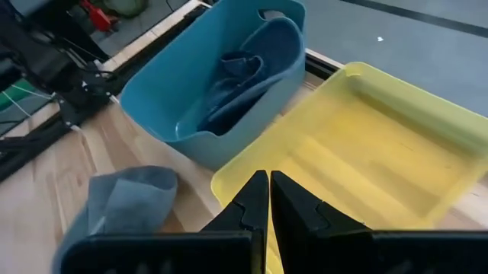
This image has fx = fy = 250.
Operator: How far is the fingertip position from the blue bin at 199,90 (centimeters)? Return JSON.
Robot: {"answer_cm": 38.7}
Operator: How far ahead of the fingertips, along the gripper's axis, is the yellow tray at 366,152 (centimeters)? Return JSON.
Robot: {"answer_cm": 20.0}
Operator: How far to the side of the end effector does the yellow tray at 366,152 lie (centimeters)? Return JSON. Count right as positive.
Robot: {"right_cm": 14.5}
